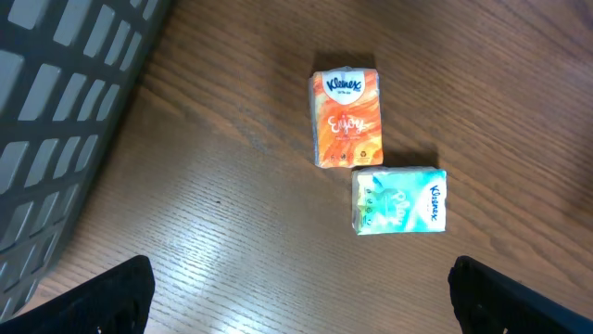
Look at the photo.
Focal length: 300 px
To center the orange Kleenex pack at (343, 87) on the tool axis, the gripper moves 0.03 meters to the right and 0.03 meters up.
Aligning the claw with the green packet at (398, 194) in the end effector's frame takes 0.08 meters to the right and 0.05 meters down.
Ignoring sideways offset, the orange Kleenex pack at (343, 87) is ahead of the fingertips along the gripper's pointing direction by 0.16 meters.
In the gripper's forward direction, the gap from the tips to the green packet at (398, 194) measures 0.13 meters.
